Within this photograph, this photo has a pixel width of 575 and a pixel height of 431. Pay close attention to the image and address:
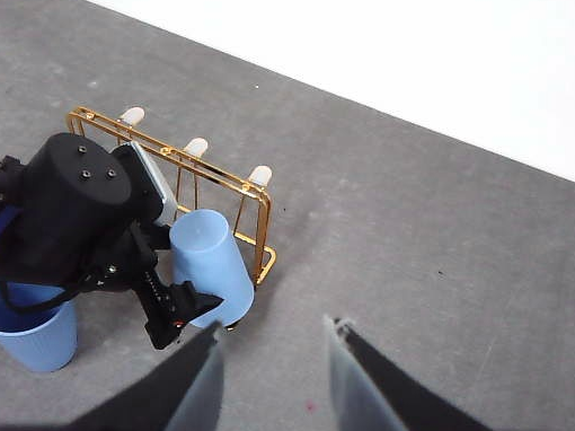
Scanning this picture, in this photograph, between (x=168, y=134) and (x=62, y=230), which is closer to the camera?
(x=62, y=230)

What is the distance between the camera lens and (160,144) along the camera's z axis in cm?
49.7

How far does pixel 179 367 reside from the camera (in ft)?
0.321

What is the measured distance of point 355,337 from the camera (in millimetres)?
115

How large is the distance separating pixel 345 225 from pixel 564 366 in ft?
1.034

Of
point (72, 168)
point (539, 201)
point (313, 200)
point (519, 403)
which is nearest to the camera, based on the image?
point (72, 168)

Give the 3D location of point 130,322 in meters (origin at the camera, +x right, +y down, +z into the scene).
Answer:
(-0.174, 0.118, 0.559)

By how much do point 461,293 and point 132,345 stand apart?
40.7 cm

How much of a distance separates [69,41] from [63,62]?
6.0 cm

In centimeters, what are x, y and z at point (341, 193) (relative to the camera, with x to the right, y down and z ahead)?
(7.7, -3.2, 73.5)

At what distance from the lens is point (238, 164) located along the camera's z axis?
29.25 inches

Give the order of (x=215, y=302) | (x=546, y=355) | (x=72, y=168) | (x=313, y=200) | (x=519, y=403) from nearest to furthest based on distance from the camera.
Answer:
1. (x=72, y=168)
2. (x=215, y=302)
3. (x=519, y=403)
4. (x=546, y=355)
5. (x=313, y=200)

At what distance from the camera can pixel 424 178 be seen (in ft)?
2.565

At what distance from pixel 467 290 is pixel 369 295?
133mm

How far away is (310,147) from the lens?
31.08 inches

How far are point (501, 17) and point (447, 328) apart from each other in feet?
1.403

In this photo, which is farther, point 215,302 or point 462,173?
point 462,173

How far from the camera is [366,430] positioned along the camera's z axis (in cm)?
9.8

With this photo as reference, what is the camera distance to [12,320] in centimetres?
49.6

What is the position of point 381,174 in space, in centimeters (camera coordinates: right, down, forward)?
(14.3, -6.2, 77.4)

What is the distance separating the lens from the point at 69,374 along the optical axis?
51.4 centimetres

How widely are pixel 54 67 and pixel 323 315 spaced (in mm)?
580

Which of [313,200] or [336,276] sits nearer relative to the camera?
[336,276]
